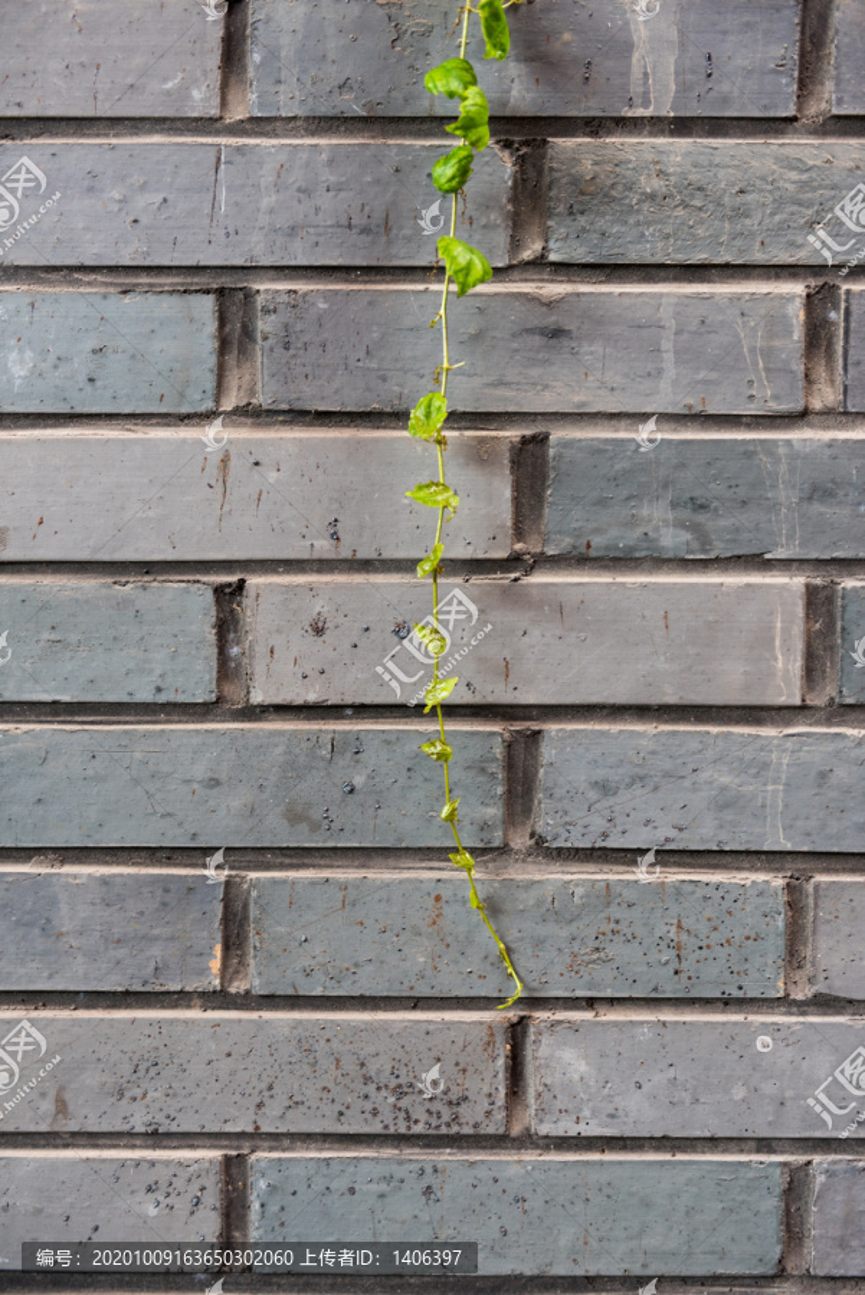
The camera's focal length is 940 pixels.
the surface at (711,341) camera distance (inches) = 16
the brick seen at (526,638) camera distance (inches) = 16
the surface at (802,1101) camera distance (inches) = 16
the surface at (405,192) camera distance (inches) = 16
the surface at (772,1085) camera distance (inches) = 16
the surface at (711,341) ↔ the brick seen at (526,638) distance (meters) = 0.15
